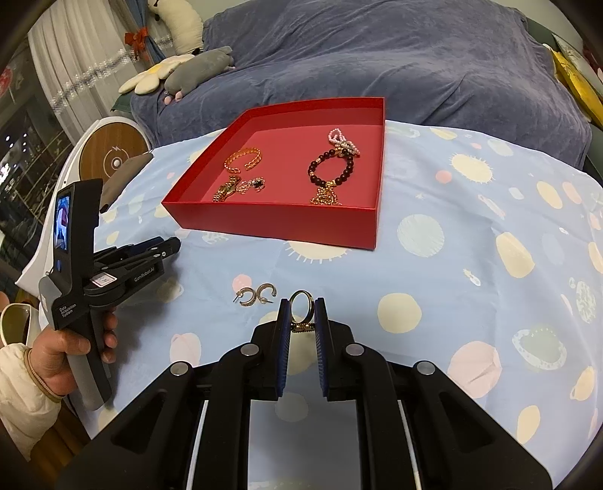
> I'd like the distance from the camera to pixel (165, 266).
24.1 centimeters
> how far away is pixel (261, 302) from the camera in this shot
19.0 centimeters
> Not the pixel distance, the real one: how far is pixel (206, 187) from pixel (208, 62)?
112.9 centimeters
> Is pixel (208, 62) set back farther from the camera than pixel (432, 250)? Reply YES or NO.
YES
> What's the distance from my viewpoint to pixel (167, 302)?
20.9 centimeters
